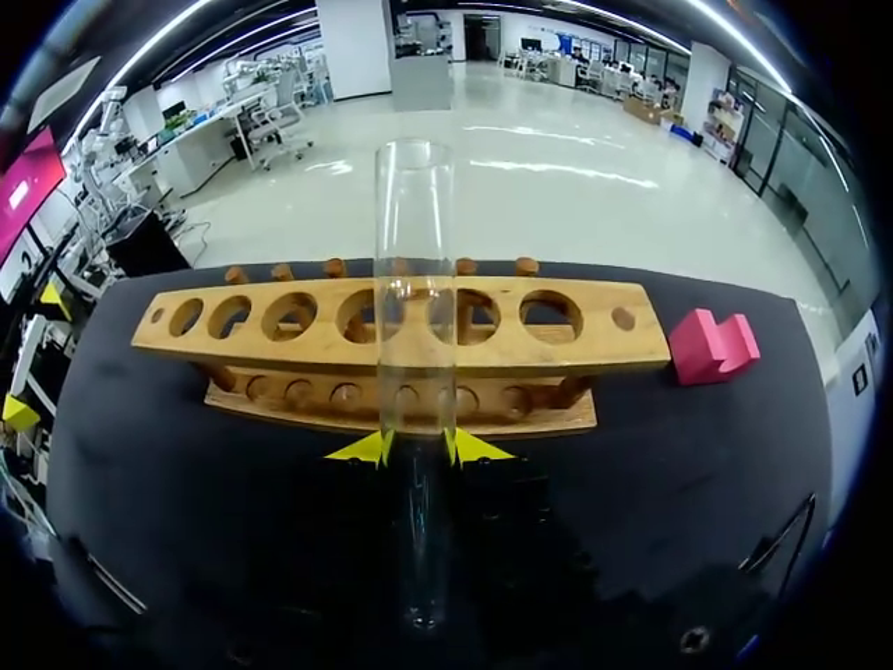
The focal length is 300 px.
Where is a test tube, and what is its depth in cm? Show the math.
Pixel: (413, 168)
Opposite edges: (378, 388), (455, 387)
Apparent size = √((455 − 378)² + (388 − 387)²) = 77 px
Actual size ≈ 2.2 cm
Distance = focal length × actual size / apparent size = 300 × 2.2 / 77 = 8.6 cm
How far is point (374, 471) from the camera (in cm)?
7.4
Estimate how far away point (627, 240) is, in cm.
143.6
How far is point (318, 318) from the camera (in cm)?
9.3
